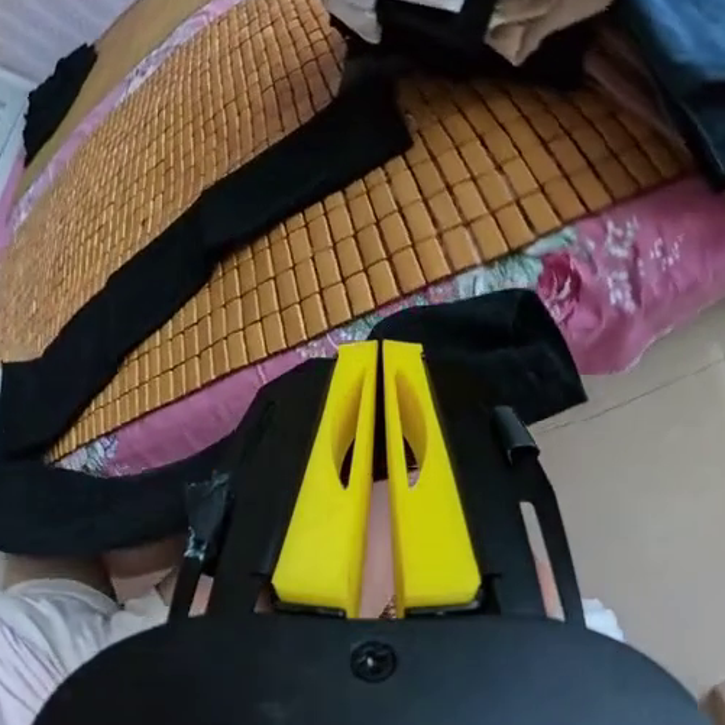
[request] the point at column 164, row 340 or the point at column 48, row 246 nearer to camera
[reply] The point at column 164, row 340.
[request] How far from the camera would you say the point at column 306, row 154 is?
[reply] 51.0 cm.
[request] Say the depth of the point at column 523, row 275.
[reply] 37.6 cm.
